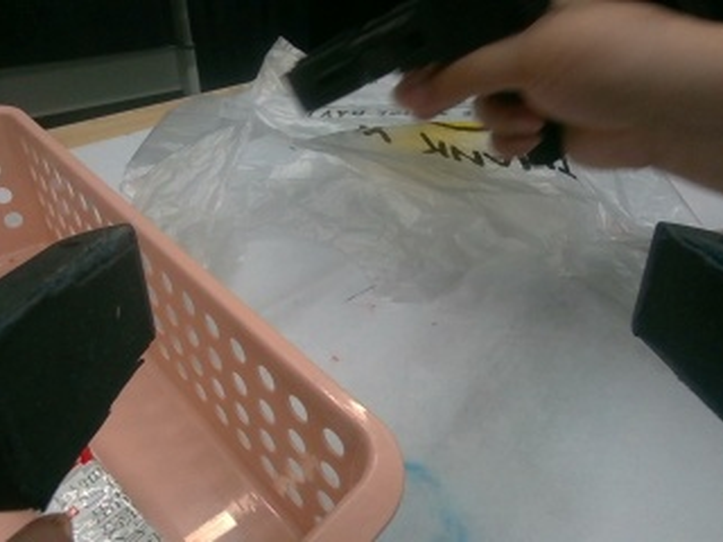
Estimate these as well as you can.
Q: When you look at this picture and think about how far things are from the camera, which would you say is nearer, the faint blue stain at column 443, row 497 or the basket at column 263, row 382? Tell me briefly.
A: The basket is nearer.
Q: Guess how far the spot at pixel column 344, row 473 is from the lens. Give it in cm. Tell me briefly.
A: 13.5 cm or so.
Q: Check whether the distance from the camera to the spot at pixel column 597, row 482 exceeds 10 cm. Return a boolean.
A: true
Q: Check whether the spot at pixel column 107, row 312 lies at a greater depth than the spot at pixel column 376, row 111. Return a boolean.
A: false
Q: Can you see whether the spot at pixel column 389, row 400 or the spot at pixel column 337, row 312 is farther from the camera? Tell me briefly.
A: My answer is the spot at pixel column 337, row 312.
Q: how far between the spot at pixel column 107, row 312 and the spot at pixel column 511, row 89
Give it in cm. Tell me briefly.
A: ~20.9 cm
